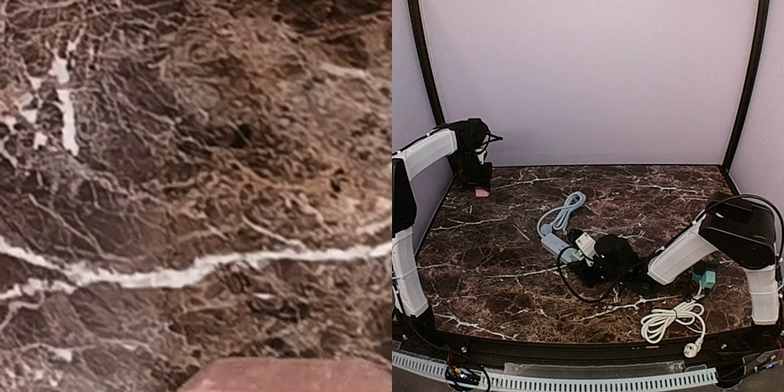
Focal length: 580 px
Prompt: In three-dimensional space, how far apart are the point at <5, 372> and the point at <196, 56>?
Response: Roughly 0.170 m.

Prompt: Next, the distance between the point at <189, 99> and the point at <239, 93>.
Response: That's roughly 0.019 m.

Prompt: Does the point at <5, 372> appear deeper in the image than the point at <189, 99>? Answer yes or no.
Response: Yes

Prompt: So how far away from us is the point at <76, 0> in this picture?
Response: Around 0.218 m.

